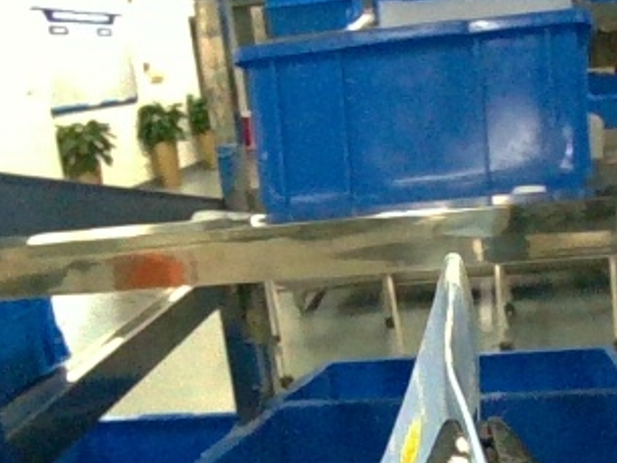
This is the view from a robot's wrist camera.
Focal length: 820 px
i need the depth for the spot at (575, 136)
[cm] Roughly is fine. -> 75 cm
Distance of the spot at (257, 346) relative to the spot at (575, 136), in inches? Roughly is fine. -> 29 in
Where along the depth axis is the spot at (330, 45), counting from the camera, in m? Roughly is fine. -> 0.78 m
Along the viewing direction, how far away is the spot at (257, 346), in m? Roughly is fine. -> 1.35 m
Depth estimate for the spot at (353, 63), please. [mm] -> 797 mm
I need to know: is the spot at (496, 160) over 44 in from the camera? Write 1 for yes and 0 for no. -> 0
